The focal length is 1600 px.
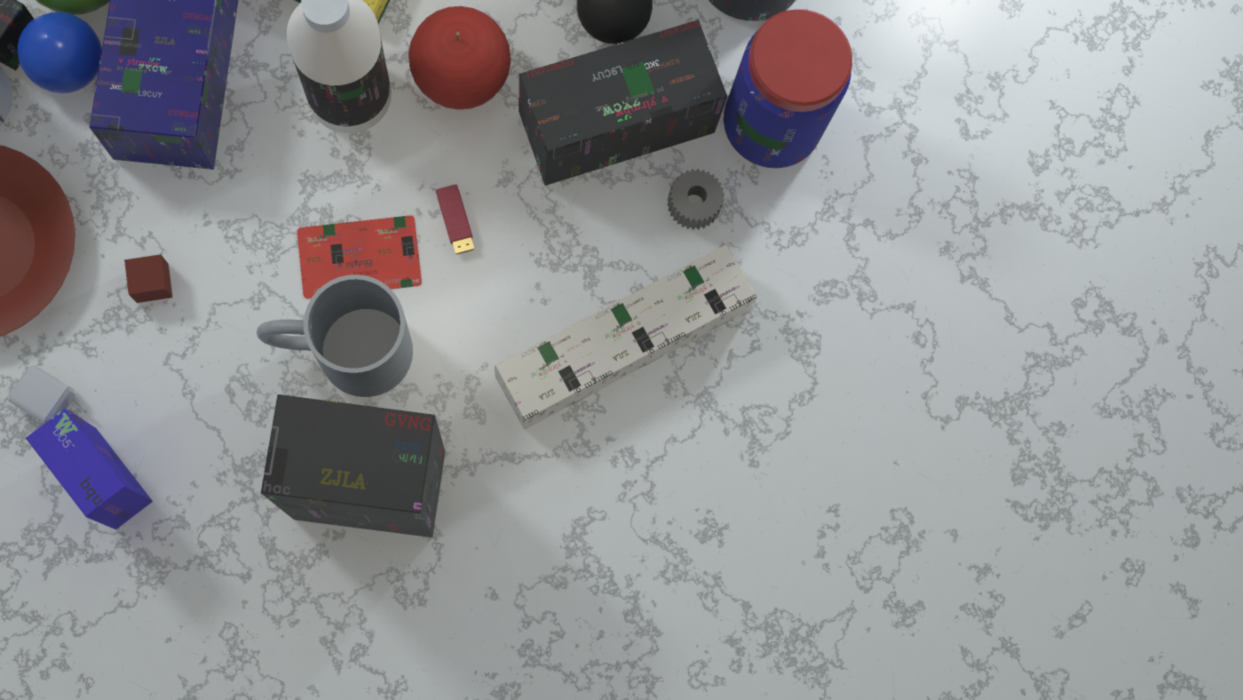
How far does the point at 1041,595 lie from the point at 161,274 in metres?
0.667

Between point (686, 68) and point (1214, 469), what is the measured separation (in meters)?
0.485

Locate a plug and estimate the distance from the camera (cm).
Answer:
(455, 218), 116.7 cm

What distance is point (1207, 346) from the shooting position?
119.5 cm

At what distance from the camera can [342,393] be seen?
45.08 inches

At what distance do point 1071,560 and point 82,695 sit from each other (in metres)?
0.700

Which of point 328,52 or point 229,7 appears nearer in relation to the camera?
point 328,52

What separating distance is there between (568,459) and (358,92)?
0.298 meters

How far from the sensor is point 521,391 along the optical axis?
1.113 m

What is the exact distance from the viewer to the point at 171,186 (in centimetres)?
116.9

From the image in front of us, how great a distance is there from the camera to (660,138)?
1.170 m

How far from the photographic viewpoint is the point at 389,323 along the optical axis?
1154mm

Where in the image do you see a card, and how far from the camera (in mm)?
(360, 252), 1167 mm

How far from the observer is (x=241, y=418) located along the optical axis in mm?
1137

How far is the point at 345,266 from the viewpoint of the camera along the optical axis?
1.164m

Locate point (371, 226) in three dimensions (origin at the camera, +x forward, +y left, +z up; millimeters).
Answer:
(1172, 183, 91)

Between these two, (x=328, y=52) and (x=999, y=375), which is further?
(x=999, y=375)

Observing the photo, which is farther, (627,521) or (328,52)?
(627,521)

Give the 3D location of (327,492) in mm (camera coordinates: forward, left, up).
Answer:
(976, 180, -87)
